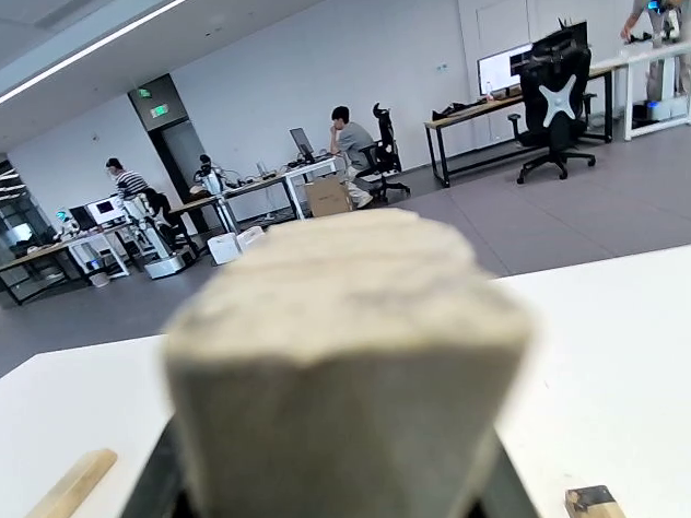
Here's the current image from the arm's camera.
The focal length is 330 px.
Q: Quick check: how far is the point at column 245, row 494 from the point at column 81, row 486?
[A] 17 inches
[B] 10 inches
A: [A]
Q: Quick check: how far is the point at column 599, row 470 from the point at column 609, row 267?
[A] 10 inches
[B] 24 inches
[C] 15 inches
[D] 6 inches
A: [A]
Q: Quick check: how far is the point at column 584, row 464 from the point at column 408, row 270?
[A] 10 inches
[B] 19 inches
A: [A]
